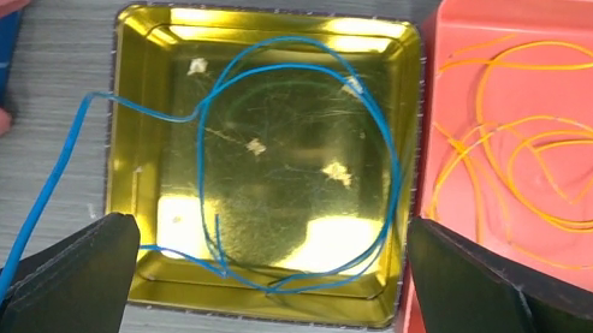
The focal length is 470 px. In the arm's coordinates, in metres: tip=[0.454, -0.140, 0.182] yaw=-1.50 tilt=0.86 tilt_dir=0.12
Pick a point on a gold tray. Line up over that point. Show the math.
Gold tray: pixel (296, 156)
Going straight down, the gripper lands at: (287, 192)
Gap right in the picture ≈ 0.006 m
Gap up in the picture ≈ 0.023 m
Picture right, in the arm's axes = (cos(yaw), sin(yaw)) = (cos(-1.50), sin(-1.50)) = (0.071, -0.997)
Picture up, in the arm's axes = (-sin(yaw), cos(yaw)) = (0.997, 0.071)
Move = gap right × picture right + gap up × picture up = 0.006 × (0.071, -0.997) + 0.023 × (0.997, 0.071) = (0.023, -0.004) m
New position = tip + move = (0.454, -0.140) + (0.023, -0.004) = (0.477, -0.144) m
Distance to move = √(0.023² + (-0.004)²) = 0.023 m
Lined up before the move (within 0.02 m)? 0.023 ≥ 0.02, so no
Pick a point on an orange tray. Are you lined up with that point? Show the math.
Orange tray: pixel (558, 183)
Going straight down, the gripper lands at: (287, 192)
Gap right in the picture ≈ 0.174 m
Gap up in the picture ≈ 0.006 m
Picture right, in the arm's axes = (cos(yaw), sin(yaw)) = (cos(-1.50), sin(-1.50)) = (0.071, -0.997)
Picture up, in the arm's axes = (-sin(yaw), cos(yaw)) = (0.997, 0.071)
Move = gap right × picture right + gap up × picture up = 0.174 × (0.071, -0.997) + 0.006 × (0.997, 0.071) = (0.018, -0.173) m
New position = tip + move = (0.454, -0.140) + (0.018, -0.173) = (0.472, -0.313) m
Distance to move = √(0.018² + (-0.173)²) = 0.174 m
Lined up (within 0.02 m)? 0.174 ≥ 0.02, so no
